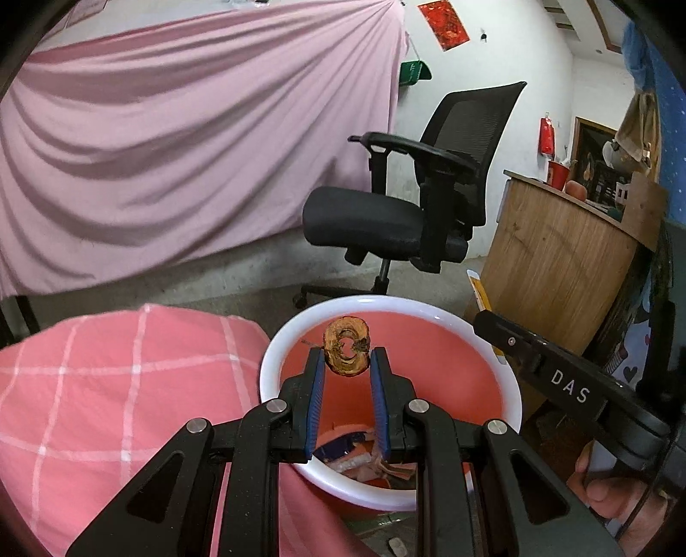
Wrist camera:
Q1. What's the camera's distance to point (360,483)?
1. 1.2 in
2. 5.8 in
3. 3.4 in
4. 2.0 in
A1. 2

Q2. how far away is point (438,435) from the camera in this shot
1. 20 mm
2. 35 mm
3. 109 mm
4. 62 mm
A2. 4

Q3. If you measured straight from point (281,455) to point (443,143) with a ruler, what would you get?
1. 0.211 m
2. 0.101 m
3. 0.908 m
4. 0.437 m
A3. 3

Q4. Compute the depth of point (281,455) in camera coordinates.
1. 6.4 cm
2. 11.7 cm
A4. 1

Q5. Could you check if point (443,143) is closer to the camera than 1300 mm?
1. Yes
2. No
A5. 1

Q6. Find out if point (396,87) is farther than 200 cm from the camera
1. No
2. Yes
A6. 1

